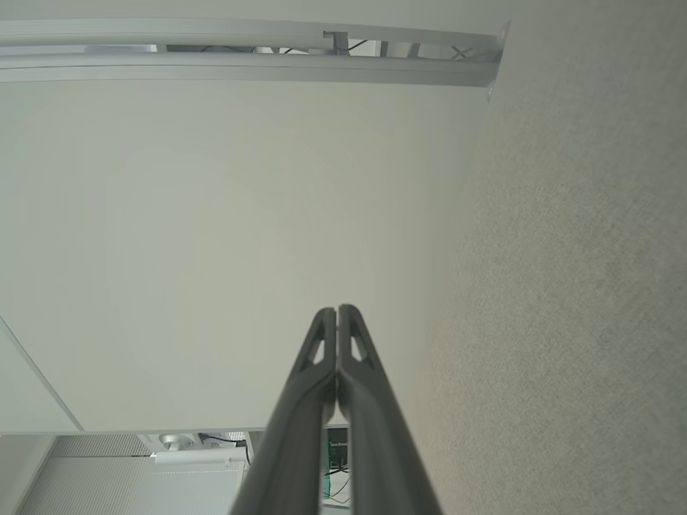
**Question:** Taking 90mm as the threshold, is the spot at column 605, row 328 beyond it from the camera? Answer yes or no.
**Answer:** yes

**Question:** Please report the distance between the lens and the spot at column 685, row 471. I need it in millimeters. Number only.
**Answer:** 123

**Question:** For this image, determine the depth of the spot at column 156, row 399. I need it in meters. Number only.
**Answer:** 0.897

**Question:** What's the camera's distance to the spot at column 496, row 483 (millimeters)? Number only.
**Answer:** 272

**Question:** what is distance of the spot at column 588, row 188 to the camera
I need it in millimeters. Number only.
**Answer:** 179

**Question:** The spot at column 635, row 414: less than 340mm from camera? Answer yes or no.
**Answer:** yes

